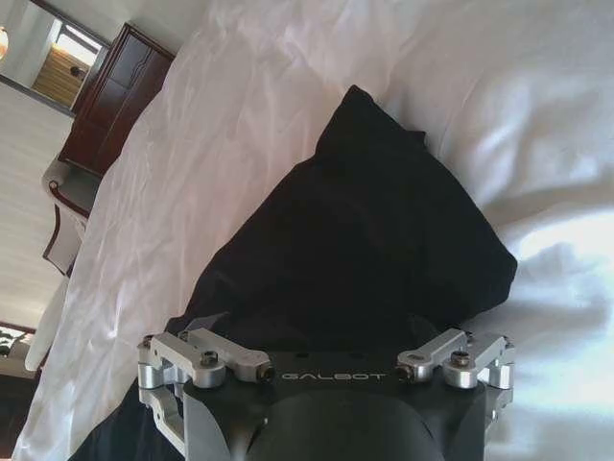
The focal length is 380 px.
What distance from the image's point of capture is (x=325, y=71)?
1.263ft

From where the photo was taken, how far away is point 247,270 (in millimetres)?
290

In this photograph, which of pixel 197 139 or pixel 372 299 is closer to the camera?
pixel 372 299

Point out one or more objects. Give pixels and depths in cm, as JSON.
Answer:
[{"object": "dark cloth", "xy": [365, 240], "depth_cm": 21.9}]

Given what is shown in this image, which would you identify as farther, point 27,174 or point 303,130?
point 27,174

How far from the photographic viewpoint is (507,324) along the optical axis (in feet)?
0.55

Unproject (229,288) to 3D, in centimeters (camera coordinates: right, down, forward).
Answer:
(-5.8, 4.3, 29.9)

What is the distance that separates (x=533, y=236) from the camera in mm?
166

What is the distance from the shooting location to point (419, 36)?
0.28 m

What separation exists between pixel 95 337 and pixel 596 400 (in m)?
0.66

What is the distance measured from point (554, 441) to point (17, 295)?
4.80 m

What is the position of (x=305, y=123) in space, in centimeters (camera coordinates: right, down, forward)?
(0.3, -11.2, 38.2)

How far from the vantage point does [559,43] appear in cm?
18.5

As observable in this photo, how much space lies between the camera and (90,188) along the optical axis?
122.81 inches

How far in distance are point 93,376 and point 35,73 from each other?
11.090ft

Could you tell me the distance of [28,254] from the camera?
365.1 cm

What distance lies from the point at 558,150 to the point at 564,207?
2.9 cm

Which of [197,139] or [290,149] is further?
[197,139]
